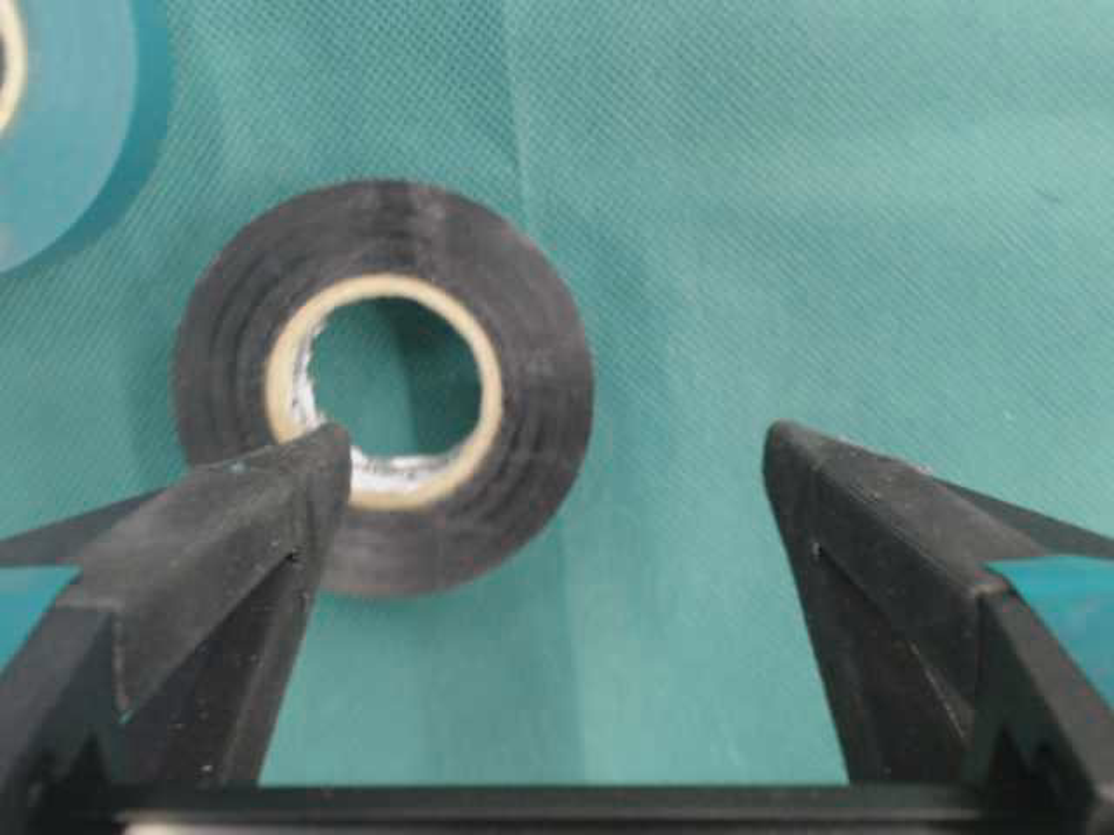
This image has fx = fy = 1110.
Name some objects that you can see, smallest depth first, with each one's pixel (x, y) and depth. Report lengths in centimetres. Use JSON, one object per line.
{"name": "blue tape roll", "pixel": [84, 89], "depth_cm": 17.2}
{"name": "black tape roll", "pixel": [246, 333], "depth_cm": 17.9}

